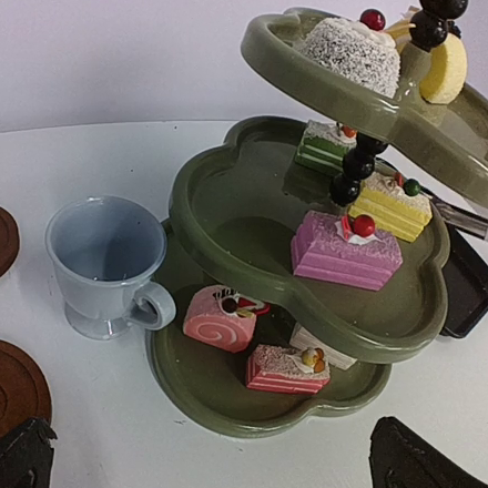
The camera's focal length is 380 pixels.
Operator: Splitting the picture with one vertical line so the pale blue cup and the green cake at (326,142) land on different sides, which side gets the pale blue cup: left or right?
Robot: Left
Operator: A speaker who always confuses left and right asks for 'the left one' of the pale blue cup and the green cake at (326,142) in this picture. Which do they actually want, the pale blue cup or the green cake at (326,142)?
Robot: The green cake
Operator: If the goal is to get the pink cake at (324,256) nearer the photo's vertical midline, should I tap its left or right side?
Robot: Right
